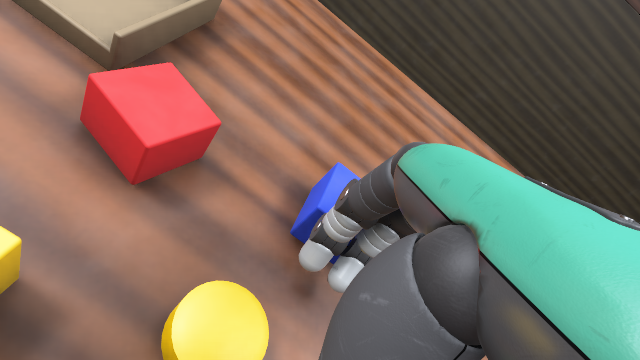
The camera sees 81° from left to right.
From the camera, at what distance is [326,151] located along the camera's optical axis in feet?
1.18

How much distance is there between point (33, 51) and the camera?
243 millimetres

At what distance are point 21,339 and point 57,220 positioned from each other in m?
0.06

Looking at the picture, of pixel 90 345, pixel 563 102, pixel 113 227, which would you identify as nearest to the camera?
pixel 90 345

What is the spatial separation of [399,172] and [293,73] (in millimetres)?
288

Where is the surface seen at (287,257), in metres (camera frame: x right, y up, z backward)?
(-0.023, -0.055, -0.264)

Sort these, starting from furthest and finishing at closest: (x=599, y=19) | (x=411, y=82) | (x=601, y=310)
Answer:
1. (x=599, y=19)
2. (x=411, y=82)
3. (x=601, y=310)

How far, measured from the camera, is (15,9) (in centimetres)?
25.4

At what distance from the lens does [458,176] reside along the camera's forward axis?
11.2 cm

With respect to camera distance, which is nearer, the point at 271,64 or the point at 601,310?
the point at 601,310

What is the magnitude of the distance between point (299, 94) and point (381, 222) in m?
0.21

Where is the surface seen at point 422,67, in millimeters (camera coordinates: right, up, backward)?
(466, 511, -1704)

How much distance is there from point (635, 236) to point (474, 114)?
184.1cm

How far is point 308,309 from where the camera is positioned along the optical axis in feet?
0.82

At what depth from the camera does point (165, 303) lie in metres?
0.20

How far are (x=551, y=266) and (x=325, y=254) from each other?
0.534ft

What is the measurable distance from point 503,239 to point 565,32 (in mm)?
1759

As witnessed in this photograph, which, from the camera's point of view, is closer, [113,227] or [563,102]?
[113,227]

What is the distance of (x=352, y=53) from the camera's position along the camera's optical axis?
0.52m

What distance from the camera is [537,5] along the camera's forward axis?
143.8cm

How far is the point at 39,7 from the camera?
9.90 inches

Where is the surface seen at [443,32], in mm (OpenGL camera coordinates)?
(524, 626, -1592)
